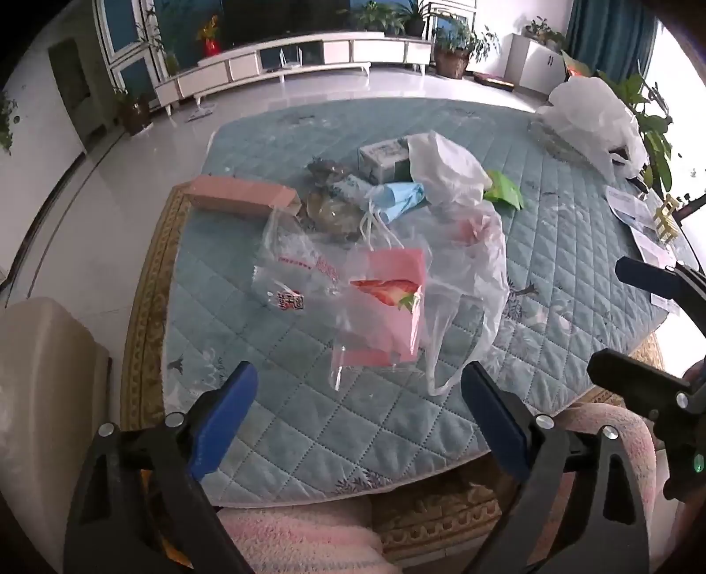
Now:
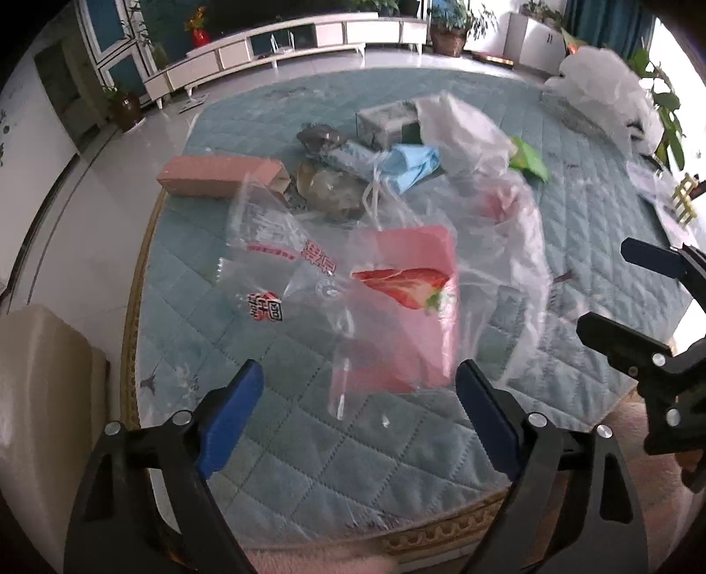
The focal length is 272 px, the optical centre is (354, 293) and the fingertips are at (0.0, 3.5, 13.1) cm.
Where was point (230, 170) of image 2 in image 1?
[252, 193]
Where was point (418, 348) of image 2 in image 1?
[394, 335]
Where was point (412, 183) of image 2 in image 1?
[399, 213]
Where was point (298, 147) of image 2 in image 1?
[308, 175]
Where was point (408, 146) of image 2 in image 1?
[397, 183]
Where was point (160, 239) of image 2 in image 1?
[187, 247]
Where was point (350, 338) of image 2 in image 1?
[346, 330]
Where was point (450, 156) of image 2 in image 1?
[433, 190]
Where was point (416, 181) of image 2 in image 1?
[403, 212]
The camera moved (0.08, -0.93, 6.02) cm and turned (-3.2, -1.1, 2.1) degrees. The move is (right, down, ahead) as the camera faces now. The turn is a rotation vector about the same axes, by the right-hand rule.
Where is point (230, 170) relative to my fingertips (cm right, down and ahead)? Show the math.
Same point in image 1: (252, 193)
Lens distortion: too large to triangulate
Depth ≈ 22.5 cm
Right of the camera ≈ -12.1 cm
Down from the camera ≈ -11.9 cm
Offset = (right, down, depth) − fingertips = (-12.1, -11.9, 22.5) − (0.0, 3.5, 13.1) = (-12.1, -15.4, 9.4) cm
Between the fingers? no
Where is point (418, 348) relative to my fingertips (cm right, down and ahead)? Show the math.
Same point in image 1: (394, 335)
Lens distortion: small
Corrected for the turn = (394, 335) rotated by (3.2, 1.1, -2.1) degrees = (400, 318)
Disparity in y = 318 − 348 = -30 px
Pixels from centre = 318 − 293 = 25 px
Depth = (focal length × move down − pixels from centre × move ahead) ÷ disparity = (272 × (-0.93) − 25 × 6.02) ÷ (-30) = (-252.96 − 150.5) ÷ (-30) = -403.46 ÷ (-30) = 13.4 cm
Right of the camera ≈ 3.3 cm
Down from the camera ≈ 2.8 cm
Offset = (right, down, depth) − fingertips = (3.3, 2.8, 13.4) − (0.0, 3.5, 13.1) = (3.3, -0.7, 0.3) cm
Between the fingers? maybe
